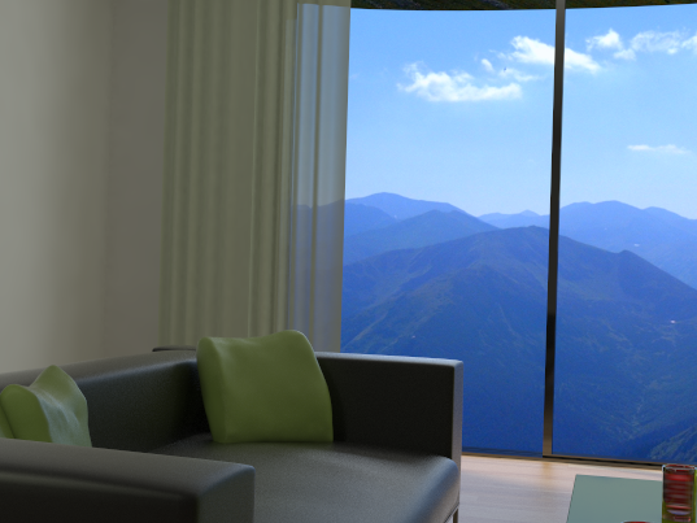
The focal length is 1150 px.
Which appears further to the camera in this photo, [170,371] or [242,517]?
[170,371]

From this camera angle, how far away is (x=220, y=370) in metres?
3.41

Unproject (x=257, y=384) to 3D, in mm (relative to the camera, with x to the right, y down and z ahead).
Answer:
(-275, 373, 3465)

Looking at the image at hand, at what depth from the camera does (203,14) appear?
614 cm

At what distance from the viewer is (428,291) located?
39.5ft

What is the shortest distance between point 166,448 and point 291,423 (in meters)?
0.42

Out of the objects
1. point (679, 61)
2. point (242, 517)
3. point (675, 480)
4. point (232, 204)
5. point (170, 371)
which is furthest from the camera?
point (679, 61)

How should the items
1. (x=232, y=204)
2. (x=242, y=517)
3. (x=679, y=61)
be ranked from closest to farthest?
(x=242, y=517), (x=232, y=204), (x=679, y=61)

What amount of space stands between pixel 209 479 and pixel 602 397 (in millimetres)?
10810

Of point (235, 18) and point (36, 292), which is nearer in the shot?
point (36, 292)

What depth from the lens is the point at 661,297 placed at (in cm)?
1171

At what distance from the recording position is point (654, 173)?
1176 centimetres

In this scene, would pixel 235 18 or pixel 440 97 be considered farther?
pixel 440 97

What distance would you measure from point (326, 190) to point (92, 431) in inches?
130

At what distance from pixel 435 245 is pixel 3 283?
7240mm

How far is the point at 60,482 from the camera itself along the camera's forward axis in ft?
4.49

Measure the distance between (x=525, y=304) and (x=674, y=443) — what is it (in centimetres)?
197

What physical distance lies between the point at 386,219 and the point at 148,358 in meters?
8.82

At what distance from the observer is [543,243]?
11955mm

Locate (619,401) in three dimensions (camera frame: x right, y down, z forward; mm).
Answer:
(2694, 1403, 11787)

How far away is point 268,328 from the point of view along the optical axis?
6.03 metres

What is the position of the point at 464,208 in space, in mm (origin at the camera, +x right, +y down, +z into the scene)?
(1180, -547, 12039)

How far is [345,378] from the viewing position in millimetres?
3661
